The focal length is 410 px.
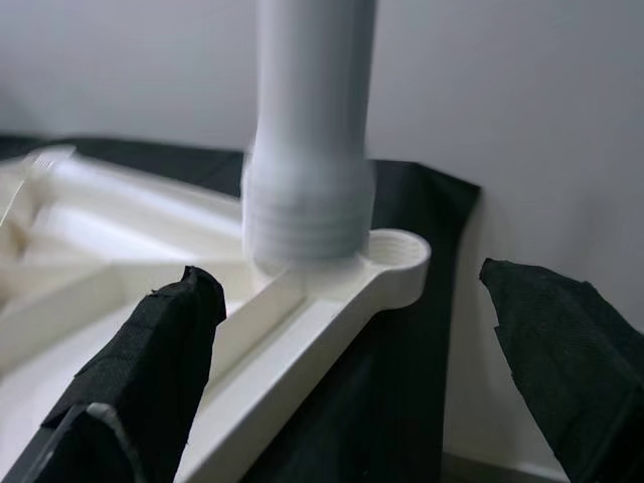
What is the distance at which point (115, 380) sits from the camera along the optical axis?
6.1 cm

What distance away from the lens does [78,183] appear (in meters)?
0.405

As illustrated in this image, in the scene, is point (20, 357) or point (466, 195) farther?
point (466, 195)

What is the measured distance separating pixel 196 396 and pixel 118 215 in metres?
0.336

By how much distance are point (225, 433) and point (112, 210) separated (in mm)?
296

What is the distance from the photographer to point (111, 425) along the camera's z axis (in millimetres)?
58

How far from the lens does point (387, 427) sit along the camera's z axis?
0.202 meters

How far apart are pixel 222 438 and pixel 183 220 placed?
0.223 metres

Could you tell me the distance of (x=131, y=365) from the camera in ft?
0.206

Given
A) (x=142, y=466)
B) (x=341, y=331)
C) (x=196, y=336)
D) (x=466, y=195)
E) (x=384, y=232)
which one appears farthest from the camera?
(x=466, y=195)

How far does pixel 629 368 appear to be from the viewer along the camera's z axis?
6.1cm

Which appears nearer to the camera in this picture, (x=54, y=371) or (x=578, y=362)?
(x=578, y=362)

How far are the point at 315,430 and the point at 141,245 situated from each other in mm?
219

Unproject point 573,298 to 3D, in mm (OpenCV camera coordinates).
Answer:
(45, 10, 74)

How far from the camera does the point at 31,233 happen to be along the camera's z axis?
0.355 meters

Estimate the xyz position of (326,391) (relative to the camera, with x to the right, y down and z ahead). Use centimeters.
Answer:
(0.1, 7.8, 20.9)

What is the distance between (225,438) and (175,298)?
9.9 cm

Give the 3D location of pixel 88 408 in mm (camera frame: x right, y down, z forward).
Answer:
(-34, 24, 57)

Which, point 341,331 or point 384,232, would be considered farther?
point 384,232

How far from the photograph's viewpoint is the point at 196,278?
0.090m

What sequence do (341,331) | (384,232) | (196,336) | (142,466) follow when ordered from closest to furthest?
(142,466), (196,336), (341,331), (384,232)

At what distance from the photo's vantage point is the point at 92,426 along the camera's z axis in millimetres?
57
